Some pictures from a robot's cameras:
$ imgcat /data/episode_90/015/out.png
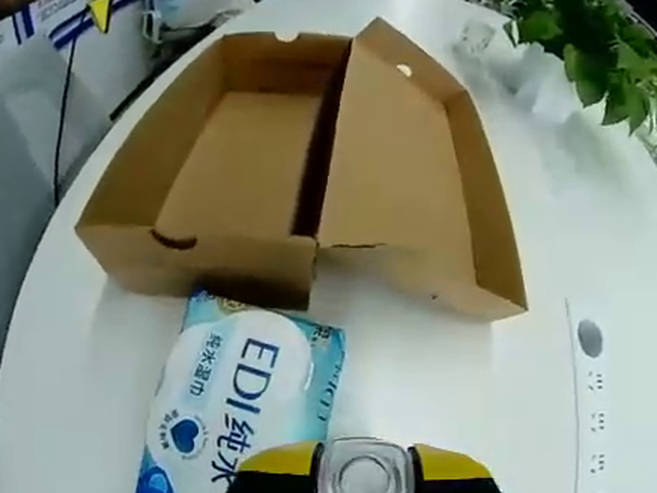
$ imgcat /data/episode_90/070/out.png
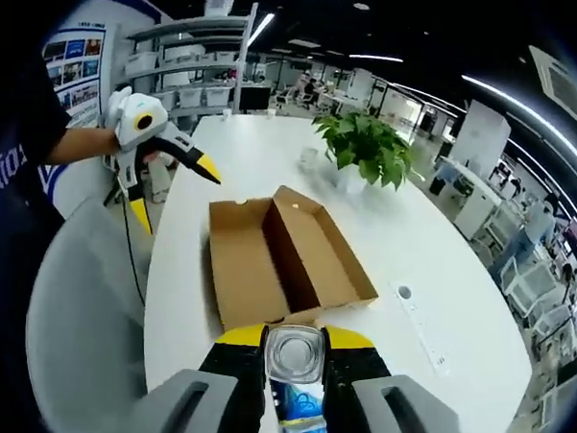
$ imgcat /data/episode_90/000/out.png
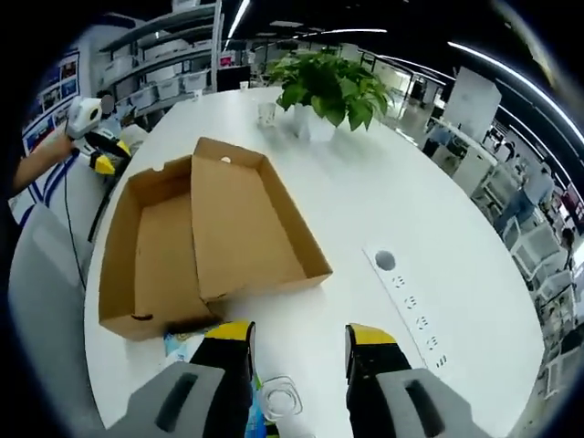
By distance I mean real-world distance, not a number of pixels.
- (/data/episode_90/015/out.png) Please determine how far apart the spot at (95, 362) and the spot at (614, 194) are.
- I'd say 721 millimeters.
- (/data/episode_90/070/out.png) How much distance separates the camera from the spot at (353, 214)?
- Roughly 647 millimeters.
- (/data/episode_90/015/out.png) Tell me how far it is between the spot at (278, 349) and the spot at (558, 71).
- About 577 millimeters, straight-line.
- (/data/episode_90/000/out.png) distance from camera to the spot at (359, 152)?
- It's 566 millimeters away.
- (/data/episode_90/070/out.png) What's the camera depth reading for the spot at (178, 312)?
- Maybe 314 millimeters.
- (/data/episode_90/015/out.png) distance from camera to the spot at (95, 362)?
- Its depth is about 191 millimeters.
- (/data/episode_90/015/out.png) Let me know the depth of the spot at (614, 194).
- About 377 millimeters from the camera.
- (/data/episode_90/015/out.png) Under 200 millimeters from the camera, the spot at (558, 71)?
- no
